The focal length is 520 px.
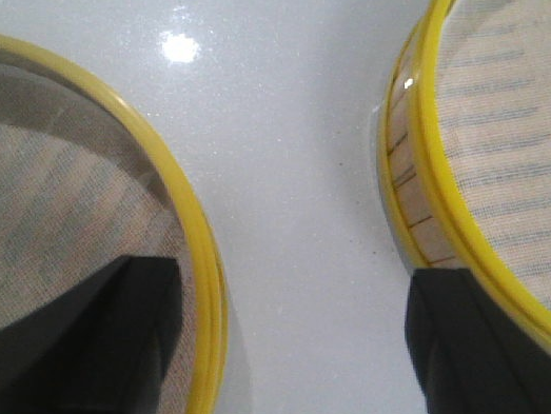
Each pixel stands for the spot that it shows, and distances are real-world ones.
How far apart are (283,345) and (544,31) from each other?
193mm

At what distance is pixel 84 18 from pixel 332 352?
0.205 m

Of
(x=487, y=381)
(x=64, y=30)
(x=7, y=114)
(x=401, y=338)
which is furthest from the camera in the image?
(x=64, y=30)

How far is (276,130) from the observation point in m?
0.258

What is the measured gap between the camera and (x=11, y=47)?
195 mm

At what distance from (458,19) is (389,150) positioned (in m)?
0.066

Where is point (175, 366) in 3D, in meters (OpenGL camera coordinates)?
(-0.039, -0.062, -0.209)

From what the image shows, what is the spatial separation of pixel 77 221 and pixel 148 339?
14.9cm

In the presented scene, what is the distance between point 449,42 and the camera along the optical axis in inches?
8.88

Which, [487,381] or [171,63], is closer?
[487,381]

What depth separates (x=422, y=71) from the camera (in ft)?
0.658

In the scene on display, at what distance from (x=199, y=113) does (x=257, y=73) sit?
3.7 centimetres

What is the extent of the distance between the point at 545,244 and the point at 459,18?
106mm

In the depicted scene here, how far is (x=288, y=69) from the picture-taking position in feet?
0.868

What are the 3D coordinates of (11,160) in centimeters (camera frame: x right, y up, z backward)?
(-11.2, 2.0, -22.6)

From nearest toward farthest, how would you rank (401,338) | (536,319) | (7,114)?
(536,319)
(7,114)
(401,338)

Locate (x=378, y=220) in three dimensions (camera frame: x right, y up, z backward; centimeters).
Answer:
(5.1, -0.7, -25.2)

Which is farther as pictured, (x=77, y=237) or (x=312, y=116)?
(x=312, y=116)

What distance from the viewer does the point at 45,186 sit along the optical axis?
0.225 meters

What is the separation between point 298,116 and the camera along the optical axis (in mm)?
260

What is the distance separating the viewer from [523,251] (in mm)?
220

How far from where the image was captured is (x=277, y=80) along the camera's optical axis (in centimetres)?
26.3
